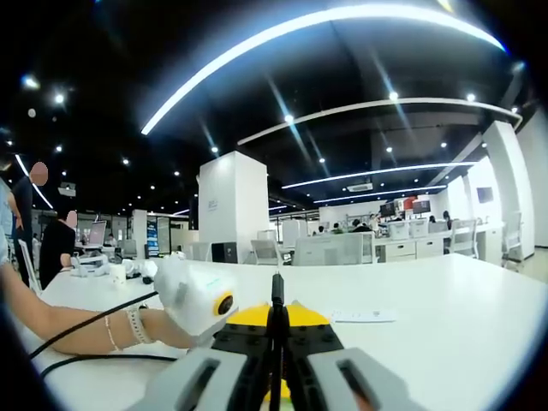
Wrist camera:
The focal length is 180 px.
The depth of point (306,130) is 3.1 meters.
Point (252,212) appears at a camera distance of 3.4 meters.
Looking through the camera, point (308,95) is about 2.2 meters away.
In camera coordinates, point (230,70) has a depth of 1.7 meters.
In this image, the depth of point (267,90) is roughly 2.1 meters.
